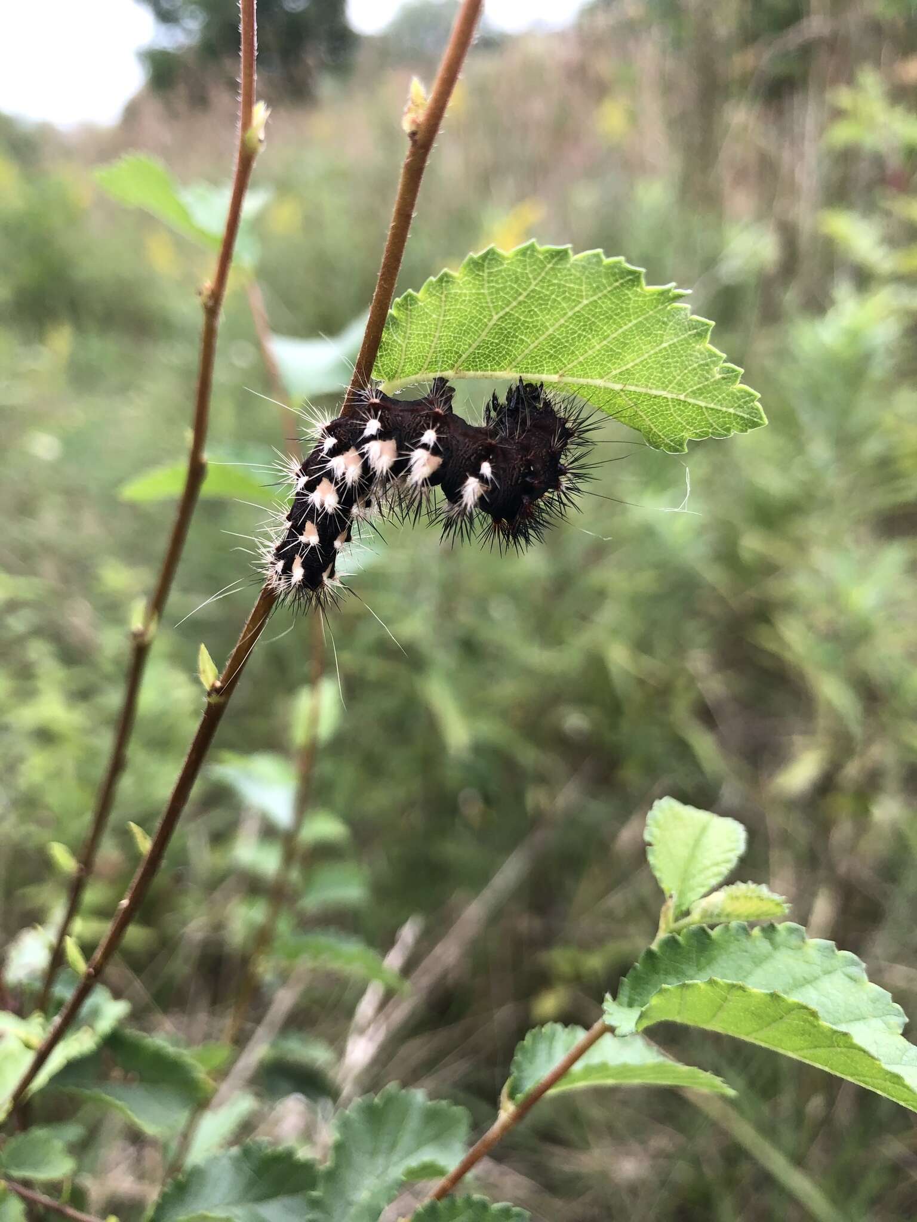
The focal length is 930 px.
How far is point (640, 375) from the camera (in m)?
0.100
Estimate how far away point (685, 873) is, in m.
0.114
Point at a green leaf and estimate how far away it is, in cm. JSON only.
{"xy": [571, 341], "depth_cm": 9.9}
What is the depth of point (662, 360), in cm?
9.9
